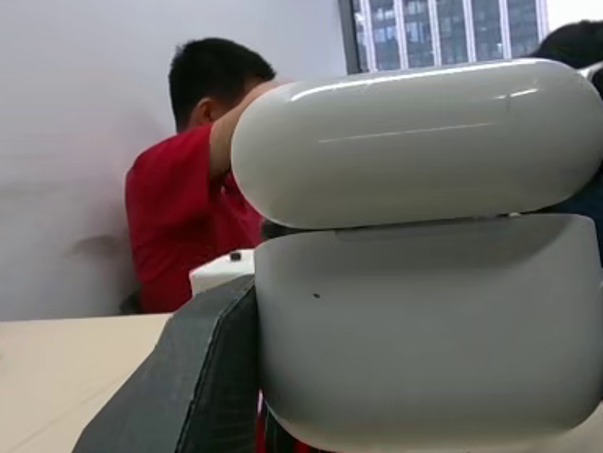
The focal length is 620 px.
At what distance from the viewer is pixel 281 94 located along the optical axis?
84 millimetres

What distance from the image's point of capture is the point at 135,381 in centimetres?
7.0

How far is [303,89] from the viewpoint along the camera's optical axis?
0.084 m

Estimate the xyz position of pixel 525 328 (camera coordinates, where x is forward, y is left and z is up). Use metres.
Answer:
(0.080, -0.030, -0.014)

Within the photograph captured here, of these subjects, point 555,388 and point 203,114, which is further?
point 203,114

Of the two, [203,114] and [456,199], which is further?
[203,114]

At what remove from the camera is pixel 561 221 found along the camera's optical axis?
0.084 m

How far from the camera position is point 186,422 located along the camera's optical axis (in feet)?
0.205

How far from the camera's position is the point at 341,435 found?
0.278ft

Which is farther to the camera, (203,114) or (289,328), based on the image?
(203,114)

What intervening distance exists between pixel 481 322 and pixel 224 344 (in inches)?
1.35

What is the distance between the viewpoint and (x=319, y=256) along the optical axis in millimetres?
88

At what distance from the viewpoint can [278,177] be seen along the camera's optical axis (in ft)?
0.269

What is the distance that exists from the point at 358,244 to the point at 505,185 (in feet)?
0.072

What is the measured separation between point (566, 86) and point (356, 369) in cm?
4.6

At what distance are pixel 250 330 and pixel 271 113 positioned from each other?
0.031m

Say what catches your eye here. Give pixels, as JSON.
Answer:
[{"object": "red shirt", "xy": [177, 203]}]

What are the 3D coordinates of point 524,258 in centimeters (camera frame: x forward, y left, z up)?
(8.2, -3.0, -0.4)
